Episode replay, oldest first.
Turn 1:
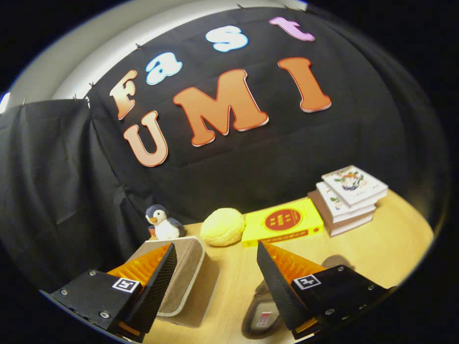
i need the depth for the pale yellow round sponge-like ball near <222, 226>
0.476 m.

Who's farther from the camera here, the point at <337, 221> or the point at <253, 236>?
The point at <253, 236>.

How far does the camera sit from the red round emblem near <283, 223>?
0.471 m.

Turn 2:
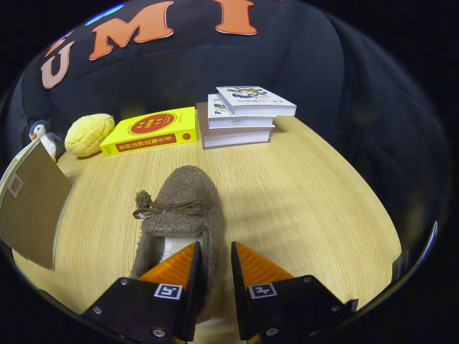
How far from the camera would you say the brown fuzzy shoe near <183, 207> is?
0.149 m.

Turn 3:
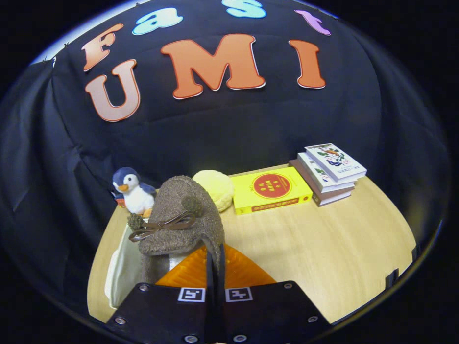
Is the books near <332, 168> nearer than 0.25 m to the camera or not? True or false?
False.

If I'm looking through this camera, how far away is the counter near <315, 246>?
0.337 m.

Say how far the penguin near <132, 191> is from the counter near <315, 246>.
0.590 m.

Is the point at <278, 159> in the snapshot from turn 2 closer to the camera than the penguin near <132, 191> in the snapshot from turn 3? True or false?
True.

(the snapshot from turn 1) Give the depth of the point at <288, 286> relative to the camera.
0.066 m.

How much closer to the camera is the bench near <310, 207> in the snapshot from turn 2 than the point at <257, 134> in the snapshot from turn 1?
0.425 m.

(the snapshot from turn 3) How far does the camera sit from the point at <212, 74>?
0.485 m.

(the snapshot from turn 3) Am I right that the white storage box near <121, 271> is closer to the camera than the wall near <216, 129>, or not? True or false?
True.

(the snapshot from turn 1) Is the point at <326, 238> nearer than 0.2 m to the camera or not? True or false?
False.

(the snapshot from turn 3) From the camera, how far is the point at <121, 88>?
0.468 m.

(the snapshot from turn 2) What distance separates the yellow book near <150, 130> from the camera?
0.349 m.

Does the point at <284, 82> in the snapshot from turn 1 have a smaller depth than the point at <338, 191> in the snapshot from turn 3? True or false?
False.

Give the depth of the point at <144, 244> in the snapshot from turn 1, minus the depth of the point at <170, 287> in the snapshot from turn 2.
0.303 m.

